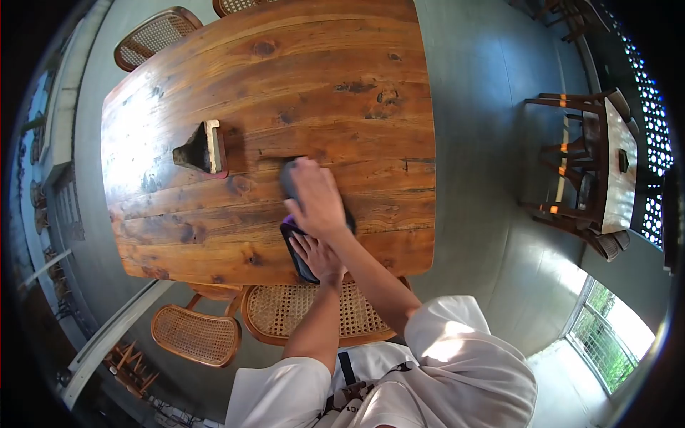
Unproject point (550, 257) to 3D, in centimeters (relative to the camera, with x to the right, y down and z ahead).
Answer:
(204.5, 40.0, 140.4)

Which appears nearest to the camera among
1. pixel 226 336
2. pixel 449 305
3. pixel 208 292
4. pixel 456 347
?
pixel 456 347

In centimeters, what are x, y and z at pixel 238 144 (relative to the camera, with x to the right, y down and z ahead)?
(-25.0, -17.4, 45.3)

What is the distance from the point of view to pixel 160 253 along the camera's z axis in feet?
1.684

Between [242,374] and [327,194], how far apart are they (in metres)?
0.383

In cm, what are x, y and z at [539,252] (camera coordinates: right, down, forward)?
(176.3, 31.9, 136.1)

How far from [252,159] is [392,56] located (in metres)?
0.407

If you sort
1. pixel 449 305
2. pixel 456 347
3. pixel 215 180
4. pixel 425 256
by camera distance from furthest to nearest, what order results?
pixel 425 256
pixel 215 180
pixel 449 305
pixel 456 347

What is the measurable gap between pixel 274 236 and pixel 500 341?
1.669 ft

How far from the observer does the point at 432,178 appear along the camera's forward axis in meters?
0.490

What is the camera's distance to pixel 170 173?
0.460 m

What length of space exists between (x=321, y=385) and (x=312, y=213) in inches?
13.14

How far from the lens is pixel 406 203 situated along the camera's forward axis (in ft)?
1.673

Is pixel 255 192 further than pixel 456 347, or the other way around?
pixel 255 192

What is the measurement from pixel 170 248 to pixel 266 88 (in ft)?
1.790

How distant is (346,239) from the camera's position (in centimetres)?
45.2

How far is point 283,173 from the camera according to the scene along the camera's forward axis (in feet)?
1.541

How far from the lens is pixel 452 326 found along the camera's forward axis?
255mm

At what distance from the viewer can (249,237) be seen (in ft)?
1.705

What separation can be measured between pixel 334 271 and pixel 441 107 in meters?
1.096

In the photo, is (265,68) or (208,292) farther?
(208,292)

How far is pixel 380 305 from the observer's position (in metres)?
0.389

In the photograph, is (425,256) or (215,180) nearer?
(215,180)
